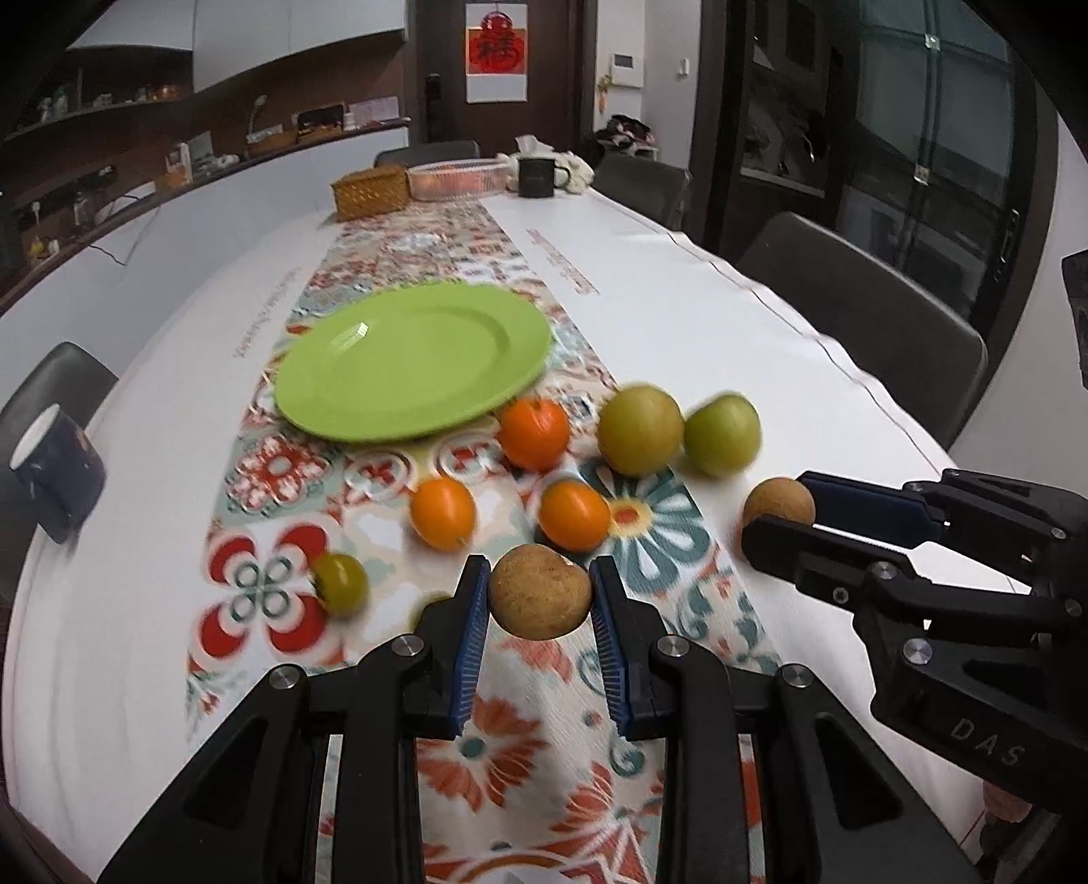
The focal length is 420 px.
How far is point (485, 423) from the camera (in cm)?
26.6
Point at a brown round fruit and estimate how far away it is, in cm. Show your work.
Location: (542, 596)
Edge pixels: (492, 572), (585, 618)
Apparent size = sqrt((585 - 492)**2 + (618 - 572)**2) = 104 px
Physical size ~ 2.8 cm
Distance from the camera = focal length * physical size / apparent size = 420 * 2.8 / 104 = 11.3 cm
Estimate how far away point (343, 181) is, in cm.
67.9
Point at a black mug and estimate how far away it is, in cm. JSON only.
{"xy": [534, 170], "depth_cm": 75.3}
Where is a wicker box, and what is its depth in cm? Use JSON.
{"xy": [375, 192], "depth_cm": 71.3}
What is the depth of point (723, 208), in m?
1.600
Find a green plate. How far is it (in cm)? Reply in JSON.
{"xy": [402, 363], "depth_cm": 30.7}
